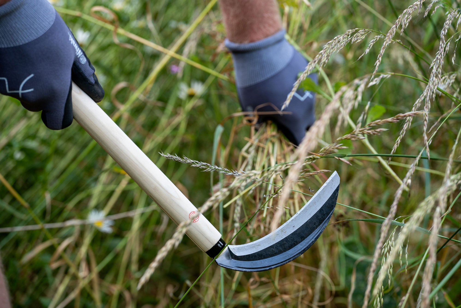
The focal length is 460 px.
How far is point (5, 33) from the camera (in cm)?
55.8
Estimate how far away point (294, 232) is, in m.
0.53
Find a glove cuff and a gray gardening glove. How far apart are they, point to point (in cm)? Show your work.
Glove cuff: at (260, 58), depth: about 74.0 cm
Gray gardening glove: at (273, 83), depth: about 74.0 cm
Difference in the image plane: about 4.5 cm
Depth difference = 74.0 - 74.0 = 0.0 cm
Distance = sqrt(difference in the image plane^2 + depth difference^2) = sqrt(4.5^2 + 0.0^2) = 4.5 cm
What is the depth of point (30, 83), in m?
0.57
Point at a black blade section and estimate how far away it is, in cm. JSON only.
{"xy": [284, 243], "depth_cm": 53.1}
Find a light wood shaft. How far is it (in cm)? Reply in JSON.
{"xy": [141, 169], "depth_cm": 53.7}
